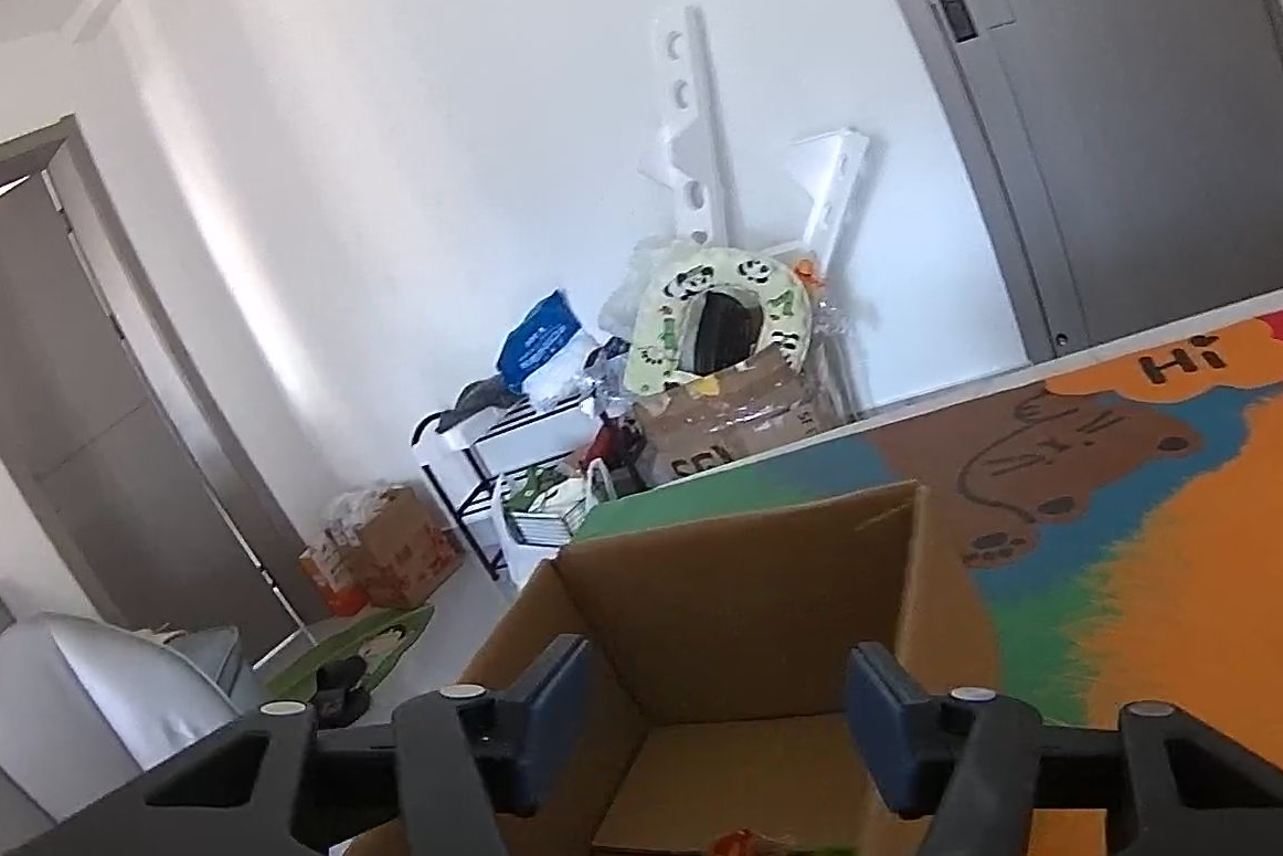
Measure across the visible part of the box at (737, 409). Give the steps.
Real size ≈ 39.8 cm
Opposite edges: (647, 439), (819, 382)
Apparent size = √((819 - 647)² + (439 - 382)²) = 181 px
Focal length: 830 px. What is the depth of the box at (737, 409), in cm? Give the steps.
Depth = focal length · real size / apparent size = 830 · 39.8 / 181 = 182.5 cm
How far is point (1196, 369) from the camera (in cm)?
42.3
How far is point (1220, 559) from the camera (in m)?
0.296
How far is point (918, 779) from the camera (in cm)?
9.1
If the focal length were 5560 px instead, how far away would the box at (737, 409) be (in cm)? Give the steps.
Depth = focal length · real size / apparent size = 5560 · 39.8 / 181 = 1222.6 cm
